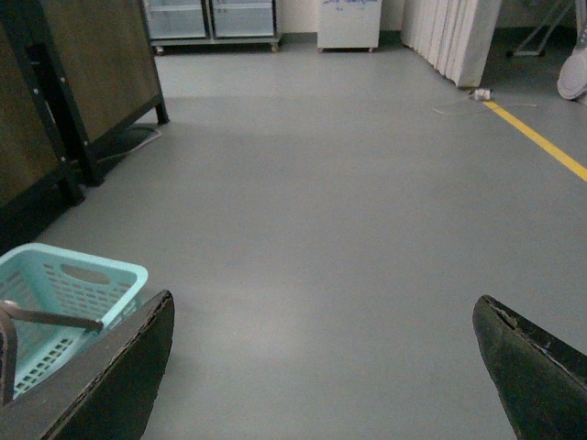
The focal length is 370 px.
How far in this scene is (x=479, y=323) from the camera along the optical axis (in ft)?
0.32

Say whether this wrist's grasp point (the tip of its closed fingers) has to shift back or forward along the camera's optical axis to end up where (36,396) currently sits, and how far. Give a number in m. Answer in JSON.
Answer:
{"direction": "back", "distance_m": 0.037}

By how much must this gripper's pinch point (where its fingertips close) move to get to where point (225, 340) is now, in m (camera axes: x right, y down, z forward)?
(-0.146, 0.212, 0.635)

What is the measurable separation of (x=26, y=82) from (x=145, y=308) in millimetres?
1200

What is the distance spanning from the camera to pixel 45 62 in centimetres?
103.3

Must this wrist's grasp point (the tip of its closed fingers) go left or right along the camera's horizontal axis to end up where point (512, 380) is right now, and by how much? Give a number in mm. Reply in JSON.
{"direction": "right", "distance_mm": 43}

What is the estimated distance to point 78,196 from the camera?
1194 millimetres

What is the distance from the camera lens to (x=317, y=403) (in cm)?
62.2

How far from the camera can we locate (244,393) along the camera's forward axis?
2.111 ft

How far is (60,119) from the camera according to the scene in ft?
3.68

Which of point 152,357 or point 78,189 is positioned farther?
point 78,189

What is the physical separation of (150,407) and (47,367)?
75.6 centimetres

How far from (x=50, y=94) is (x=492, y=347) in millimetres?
1324

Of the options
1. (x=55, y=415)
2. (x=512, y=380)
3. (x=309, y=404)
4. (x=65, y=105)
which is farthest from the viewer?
(x=65, y=105)

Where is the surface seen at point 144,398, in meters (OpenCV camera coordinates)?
(-0.034, 0.040, 0.082)

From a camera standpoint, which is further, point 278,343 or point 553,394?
point 278,343

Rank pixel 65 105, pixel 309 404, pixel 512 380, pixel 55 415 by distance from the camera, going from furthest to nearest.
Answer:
pixel 65 105, pixel 309 404, pixel 512 380, pixel 55 415

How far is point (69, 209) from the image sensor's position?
116.7cm

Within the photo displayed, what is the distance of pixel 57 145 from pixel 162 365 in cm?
125.1

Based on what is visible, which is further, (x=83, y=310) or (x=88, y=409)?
(x=83, y=310)

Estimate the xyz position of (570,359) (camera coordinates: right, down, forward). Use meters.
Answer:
(0.055, 0.027, 0.072)

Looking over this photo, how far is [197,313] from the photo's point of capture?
795 millimetres

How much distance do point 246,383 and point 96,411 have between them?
64.6 centimetres

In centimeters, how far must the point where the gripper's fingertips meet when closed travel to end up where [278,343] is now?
66.5

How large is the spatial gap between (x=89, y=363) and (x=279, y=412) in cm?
61.8

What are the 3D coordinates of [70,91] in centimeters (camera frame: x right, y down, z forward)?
(-68.8, -41.0, 111.2)

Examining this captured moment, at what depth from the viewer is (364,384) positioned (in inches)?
25.41
